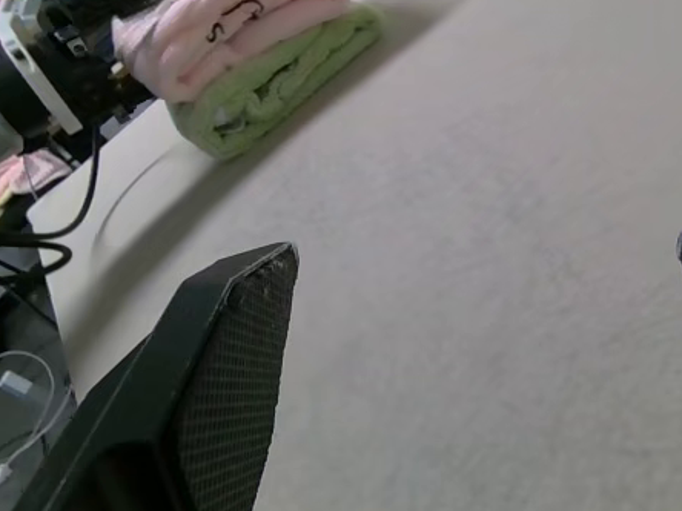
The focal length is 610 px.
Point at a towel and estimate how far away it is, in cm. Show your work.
Pixel: (254, 95)
Endpoints: (187, 138), (380, 33)
Size in the image = sqrt((380 - 187)^2 + (138 - 33)^2) = 220 px
Real size ≈ 16.2 cm
Depth = focal length * real size / size in the image = 610 * 16.2 / 220 = 44.9 cm
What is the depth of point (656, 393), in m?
0.169
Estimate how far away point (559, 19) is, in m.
0.340
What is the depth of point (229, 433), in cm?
7.1
